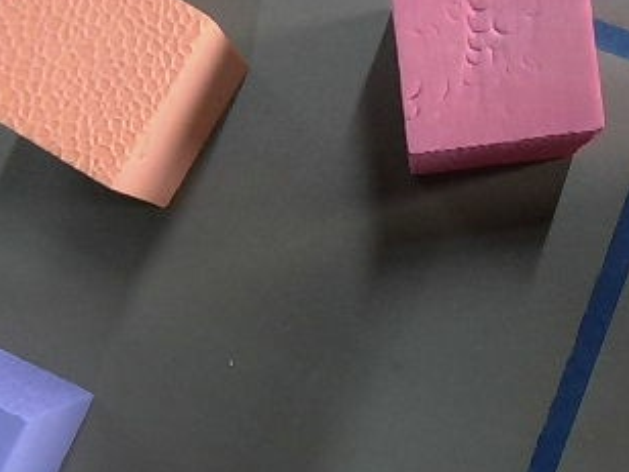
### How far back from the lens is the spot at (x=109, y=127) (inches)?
11 inches

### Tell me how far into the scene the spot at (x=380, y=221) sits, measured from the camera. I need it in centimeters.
34 centimeters

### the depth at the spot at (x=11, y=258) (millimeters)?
356 millimeters

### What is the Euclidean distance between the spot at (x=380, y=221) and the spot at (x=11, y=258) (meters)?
0.13 meters

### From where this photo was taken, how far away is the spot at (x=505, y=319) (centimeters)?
33 centimeters

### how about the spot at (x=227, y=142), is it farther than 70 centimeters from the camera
no

